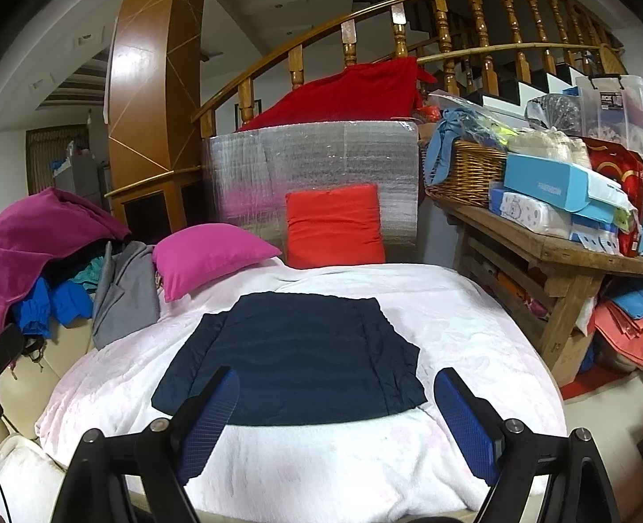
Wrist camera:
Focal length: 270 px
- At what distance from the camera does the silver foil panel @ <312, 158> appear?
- Roughly 116.7 centimetres from the viewpoint.
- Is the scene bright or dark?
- bright
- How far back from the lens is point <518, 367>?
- Roughly 44.6 centimetres from the viewpoint.
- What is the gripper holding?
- nothing
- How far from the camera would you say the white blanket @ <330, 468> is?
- Around 32.0 centimetres.
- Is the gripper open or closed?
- open
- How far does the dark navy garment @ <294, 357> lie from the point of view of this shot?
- 46.3 centimetres from the camera.
